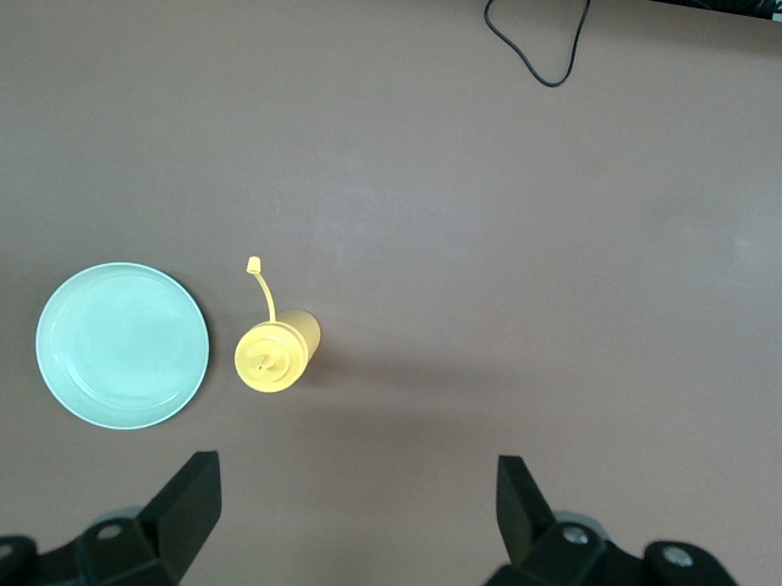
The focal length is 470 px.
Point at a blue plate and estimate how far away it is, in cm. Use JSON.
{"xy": [120, 338], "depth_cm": 56.9}
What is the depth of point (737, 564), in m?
0.628
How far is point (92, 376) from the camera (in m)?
0.569
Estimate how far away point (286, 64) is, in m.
0.568
